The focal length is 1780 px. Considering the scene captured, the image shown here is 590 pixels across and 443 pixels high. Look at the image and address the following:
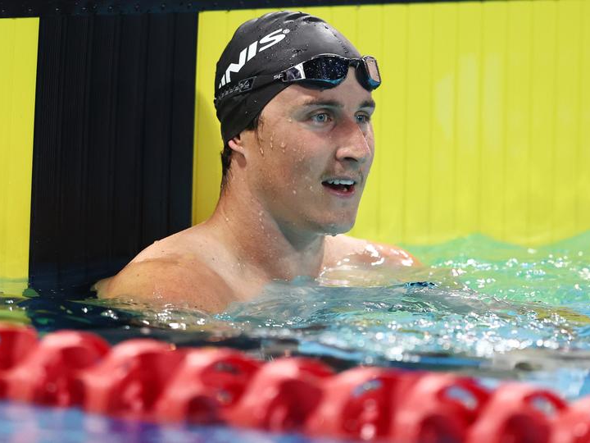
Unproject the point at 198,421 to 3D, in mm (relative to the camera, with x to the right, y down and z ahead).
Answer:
(-185, 384, 3419)

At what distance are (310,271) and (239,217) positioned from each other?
0.49 meters

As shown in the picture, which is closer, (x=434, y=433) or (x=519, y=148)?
(x=434, y=433)

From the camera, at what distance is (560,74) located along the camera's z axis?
9.97 metres

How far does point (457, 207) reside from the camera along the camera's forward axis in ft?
33.0

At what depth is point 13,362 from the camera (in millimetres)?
4049

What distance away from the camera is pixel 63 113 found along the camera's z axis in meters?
9.77

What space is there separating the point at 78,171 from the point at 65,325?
4676mm

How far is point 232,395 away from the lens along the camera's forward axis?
3.63 m

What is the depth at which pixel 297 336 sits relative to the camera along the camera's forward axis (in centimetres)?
471

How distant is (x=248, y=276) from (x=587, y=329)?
1620 mm

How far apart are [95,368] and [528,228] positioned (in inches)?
253

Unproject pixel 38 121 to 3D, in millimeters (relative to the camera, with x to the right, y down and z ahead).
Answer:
(-1417, -549, 9810)

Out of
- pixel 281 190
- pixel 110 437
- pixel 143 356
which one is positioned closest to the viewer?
pixel 110 437

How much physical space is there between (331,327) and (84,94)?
5.05 metres

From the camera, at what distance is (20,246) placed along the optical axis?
32.4ft

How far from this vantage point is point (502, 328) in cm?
516

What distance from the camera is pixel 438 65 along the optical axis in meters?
10.2

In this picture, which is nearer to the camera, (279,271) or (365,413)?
(365,413)

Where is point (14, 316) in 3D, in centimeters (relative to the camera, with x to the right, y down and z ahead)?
(-88, 30, 557)

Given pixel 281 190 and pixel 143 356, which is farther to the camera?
pixel 281 190

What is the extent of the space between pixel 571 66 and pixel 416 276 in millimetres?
2819

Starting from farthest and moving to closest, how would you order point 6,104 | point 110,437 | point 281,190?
1. point 6,104
2. point 281,190
3. point 110,437
